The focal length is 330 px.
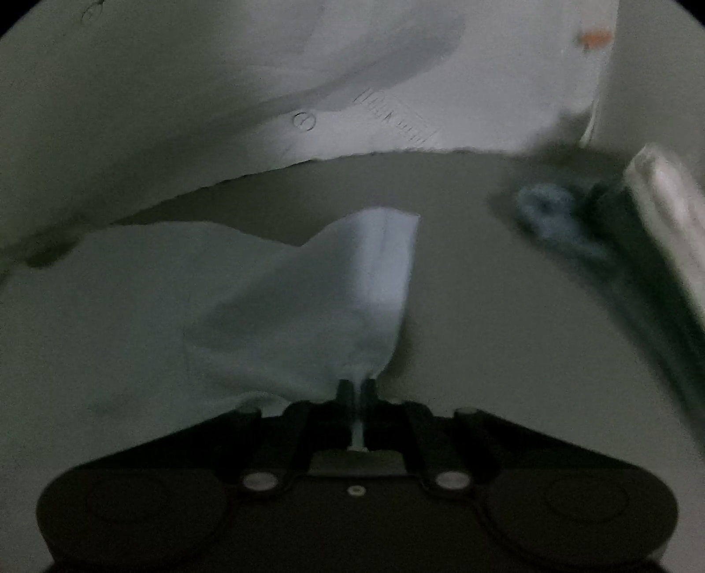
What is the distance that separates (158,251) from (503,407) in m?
0.323

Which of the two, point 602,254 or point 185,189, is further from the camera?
point 185,189

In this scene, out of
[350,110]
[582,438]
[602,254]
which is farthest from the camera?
[350,110]

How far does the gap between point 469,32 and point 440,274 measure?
0.849 feet

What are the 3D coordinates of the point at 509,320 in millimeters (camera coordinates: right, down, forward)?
(100, 11, 208)

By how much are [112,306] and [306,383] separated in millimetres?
216

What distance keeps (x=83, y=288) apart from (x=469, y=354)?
0.367 metres

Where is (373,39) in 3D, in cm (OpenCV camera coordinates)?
(1.1, -24.6, 23.0)

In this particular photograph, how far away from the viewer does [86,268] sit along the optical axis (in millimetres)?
271

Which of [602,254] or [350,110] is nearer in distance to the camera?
[602,254]

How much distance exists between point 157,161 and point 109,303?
144mm

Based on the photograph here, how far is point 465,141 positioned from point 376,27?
0.172 m

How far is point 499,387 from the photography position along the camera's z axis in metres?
0.176

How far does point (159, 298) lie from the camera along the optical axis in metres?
0.236

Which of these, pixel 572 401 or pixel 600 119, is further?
pixel 600 119

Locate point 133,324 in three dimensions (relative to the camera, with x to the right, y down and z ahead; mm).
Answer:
(-186, 17, 219)

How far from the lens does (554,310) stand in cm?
21.0

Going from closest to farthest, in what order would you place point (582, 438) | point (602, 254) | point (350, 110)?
point (582, 438) → point (602, 254) → point (350, 110)

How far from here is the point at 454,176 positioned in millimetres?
335

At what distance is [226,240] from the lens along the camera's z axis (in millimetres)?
274

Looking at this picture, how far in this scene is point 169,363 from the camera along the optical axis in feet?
0.629

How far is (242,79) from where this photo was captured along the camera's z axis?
22.7 centimetres

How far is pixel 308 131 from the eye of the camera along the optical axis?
11.65 inches
